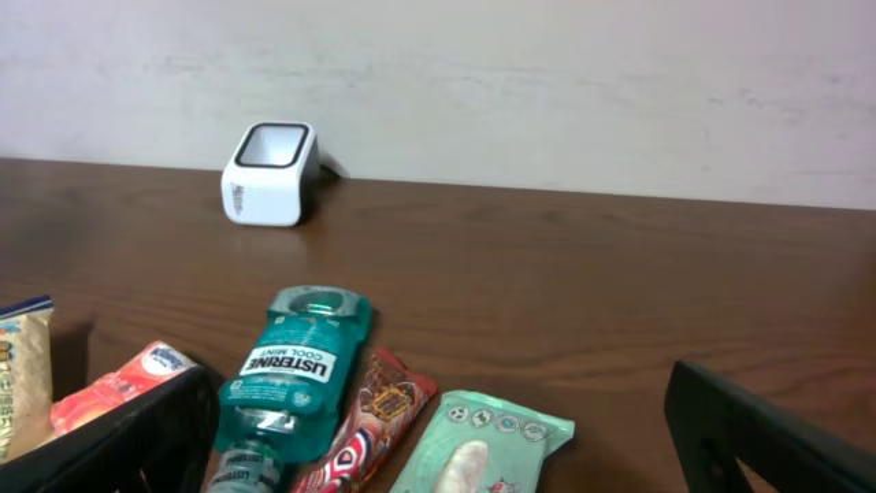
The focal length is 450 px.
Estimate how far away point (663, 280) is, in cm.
42.5
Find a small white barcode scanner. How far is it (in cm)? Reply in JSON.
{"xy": [271, 170], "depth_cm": 47.7}
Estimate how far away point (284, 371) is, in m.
0.266
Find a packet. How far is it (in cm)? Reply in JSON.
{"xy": [487, 440], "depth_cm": 23.2}
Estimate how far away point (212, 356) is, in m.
0.328
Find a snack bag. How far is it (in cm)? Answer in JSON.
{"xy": [159, 363], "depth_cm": 28.0}
